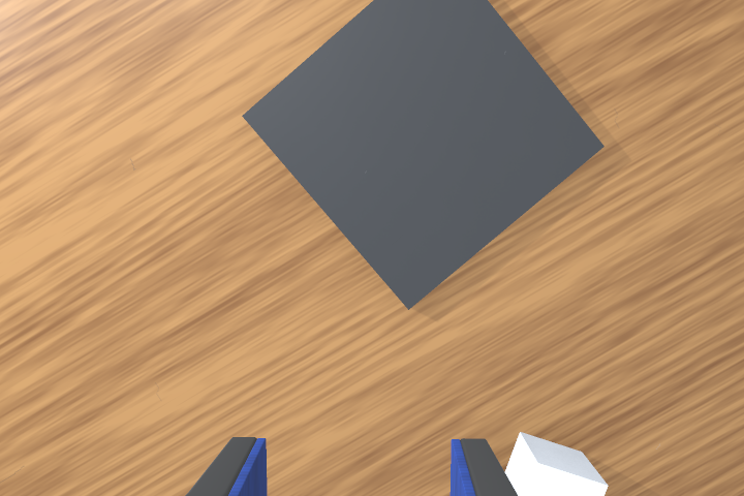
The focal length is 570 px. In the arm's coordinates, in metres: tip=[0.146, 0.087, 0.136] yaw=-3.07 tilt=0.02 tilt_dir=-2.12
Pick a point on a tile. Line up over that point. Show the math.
Tile: at (423, 134)
Where the gripper would land: (369, 341)
Gap right in the picture ~ 0.022 m
Gap up in the picture ~ 0.090 m
Picture right, in the arm's axes = (cos(yaw), sin(yaw)) = (cos(-3.07), sin(-3.07)) = (-0.997, -0.072)
Picture up, in the arm's axes = (-sin(yaw), cos(yaw)) = (0.072, -0.997)
Move = gap right * picture right + gap up * picture up = 0.022 * (-0.997, -0.072) + 0.090 * (0.072, -0.997) = (-0.015, -0.091) m
New position = tip + move = (0.146, 0.087) + (-0.015, -0.091) = (0.131, -0.004) m
Length of the move = sqrt((-0.015)**2 + (-0.091)**2) = 0.092 m
Lined up to begin with (within 0.02 m)? 0.092 >= 0.02, so no
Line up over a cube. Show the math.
Cube: at (552, 470)
Where the gripper would land: (369, 341)
Gap right in the picture ~ 0.074 m
Gap up in the picture ~ -0.044 m
Picture right, in the arm's axes = (cos(yaw), sin(yaw)) = (cos(-3.07), sin(-3.07)) = (-0.997, -0.072)
Picture up, in the arm's axes = (-sin(yaw), cos(yaw)) = (0.072, -0.997)
Move = gap right * picture right + gap up * picture up = 0.074 * (-0.997, -0.072) + (-0.044) * (0.072, -0.997) = (-0.077, 0.039) m
New position = tip + move = (0.146, 0.087) + (-0.077, 0.039) = (0.069, 0.126) m
Length of the move = sqrt((-0.077)**2 + 0.039**2) = 0.086 m
Lined up to begin with (within 0.02 m)? 0.086 >= 0.02, so no
